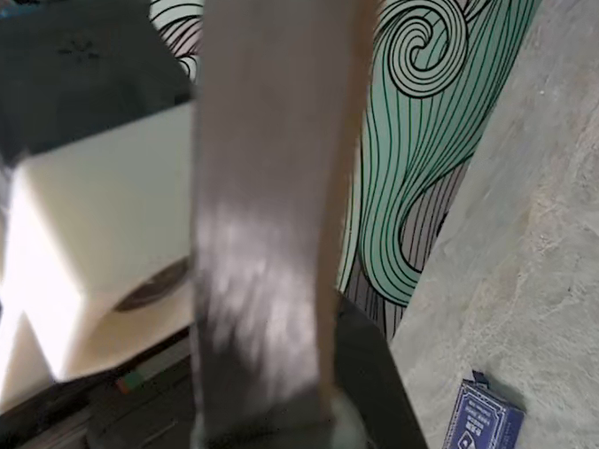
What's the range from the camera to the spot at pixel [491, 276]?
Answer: 61.3 cm
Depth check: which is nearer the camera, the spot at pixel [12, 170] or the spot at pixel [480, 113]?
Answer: the spot at pixel [12, 170]
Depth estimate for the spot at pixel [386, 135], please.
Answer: 69.1 cm
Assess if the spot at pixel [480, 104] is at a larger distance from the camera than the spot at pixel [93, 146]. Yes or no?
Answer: yes
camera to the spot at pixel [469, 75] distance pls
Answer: 70.3 cm
